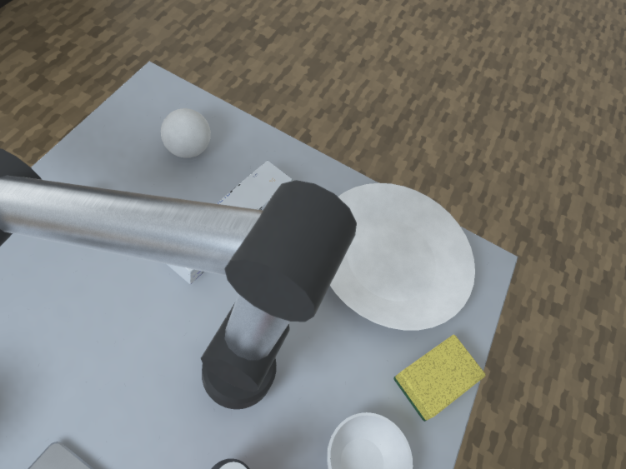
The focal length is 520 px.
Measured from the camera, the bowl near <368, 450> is 579 millimetres away.
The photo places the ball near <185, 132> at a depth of 678 millimetres.
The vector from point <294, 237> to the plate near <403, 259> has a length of 435 millimetres.
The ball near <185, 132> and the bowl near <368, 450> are 448 millimetres apart.
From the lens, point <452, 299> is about 683 millimetres away.
